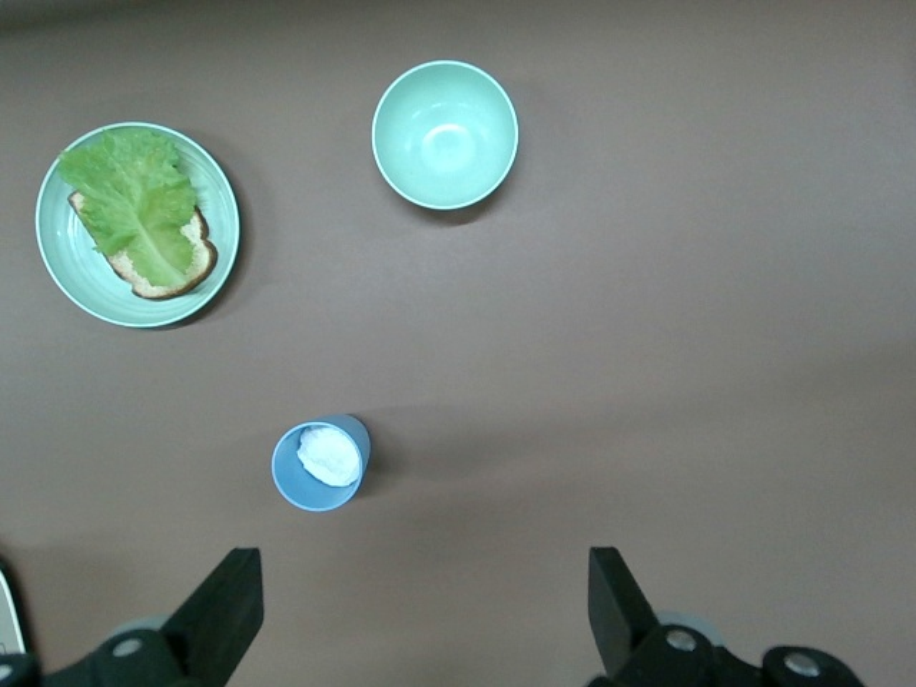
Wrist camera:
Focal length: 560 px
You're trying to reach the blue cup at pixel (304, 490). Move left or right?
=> left
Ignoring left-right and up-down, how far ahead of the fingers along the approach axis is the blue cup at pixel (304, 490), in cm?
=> 33.8 centimetres
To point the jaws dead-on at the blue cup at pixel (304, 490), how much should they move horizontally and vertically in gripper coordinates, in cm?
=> left by 13.6 centimetres / down by 9.7 centimetres
